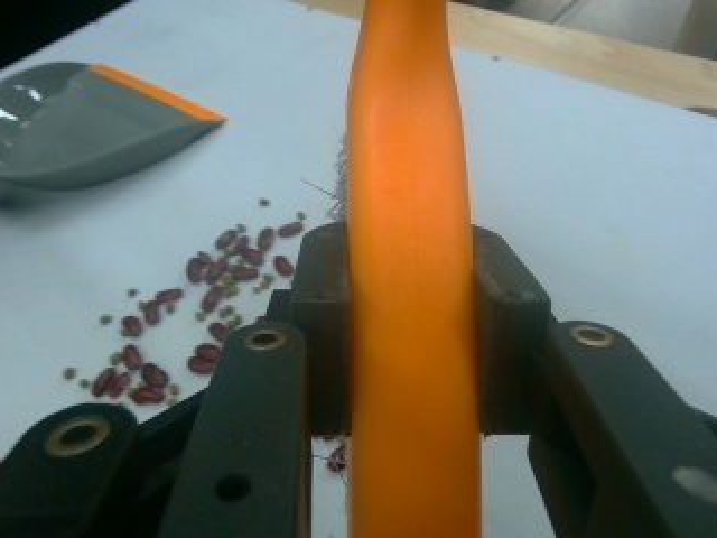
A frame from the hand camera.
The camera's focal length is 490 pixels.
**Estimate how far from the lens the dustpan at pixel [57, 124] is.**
39.2 centimeters

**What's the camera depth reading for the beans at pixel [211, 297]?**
26.6 centimeters

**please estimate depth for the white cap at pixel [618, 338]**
I can't answer that: there isn't a white cap in the photo.

